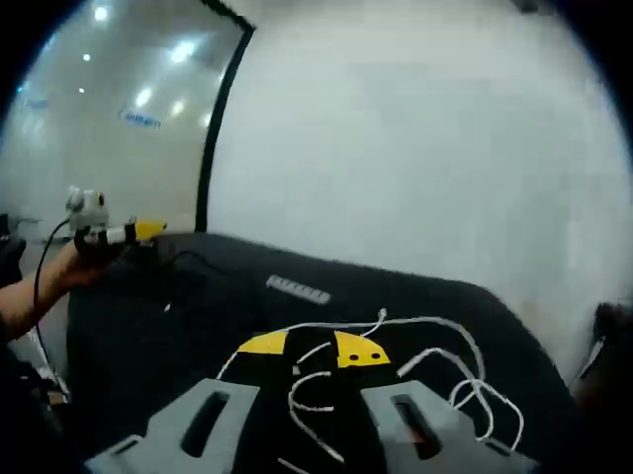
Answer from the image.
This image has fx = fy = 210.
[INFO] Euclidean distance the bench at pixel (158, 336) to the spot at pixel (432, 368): 28 cm
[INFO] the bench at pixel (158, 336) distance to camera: 15 cm
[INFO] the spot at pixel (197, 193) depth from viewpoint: 97 cm
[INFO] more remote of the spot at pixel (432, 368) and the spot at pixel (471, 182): the spot at pixel (471, 182)
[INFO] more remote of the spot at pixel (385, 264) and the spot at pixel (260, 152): the spot at pixel (260, 152)
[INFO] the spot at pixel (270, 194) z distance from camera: 77 cm
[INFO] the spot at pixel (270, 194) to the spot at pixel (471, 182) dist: 68 cm
